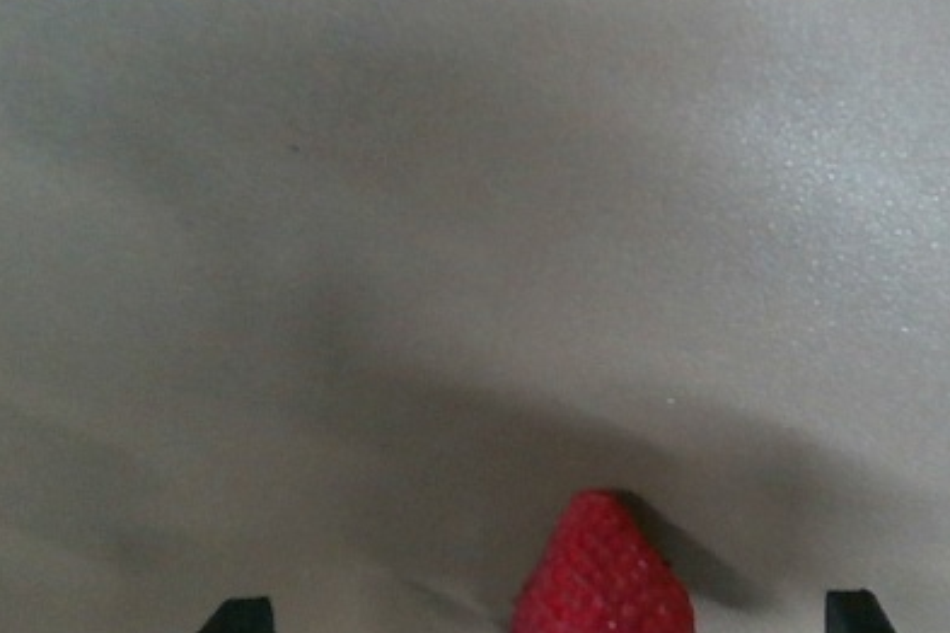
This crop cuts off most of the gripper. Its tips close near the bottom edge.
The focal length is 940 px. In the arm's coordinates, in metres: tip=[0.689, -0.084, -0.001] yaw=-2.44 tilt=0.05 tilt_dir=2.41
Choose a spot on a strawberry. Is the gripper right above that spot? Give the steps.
Strawberry: pixel (600, 612)
Where the gripper would land: (553, 617)
Error right in the image ~ 0.008 m
Error up in the image ~ 0.010 m
Image right, in the arm's axes = (cos(yaw), sin(yaw)) = (cos(-2.44), sin(-2.44)) = (-0.764, -0.645)
Image up, in the arm's axes = (-sin(yaw), cos(yaw)) = (0.645, -0.764)
Move = error right * image right + error up * image up = 0.008 * (-0.764, -0.645) + 0.010 * (0.645, -0.764) = (0.000, -0.013) m
Goal = tip + move = (0.689, -0.084) + (0.000, -0.013) = (0.689, -0.097) m
Length of the move = sqrt(0.000**2 + (-0.013)**2) = 0.013 m
Lined up (within 0.02 m)? 0.013 < 0.02, so yes
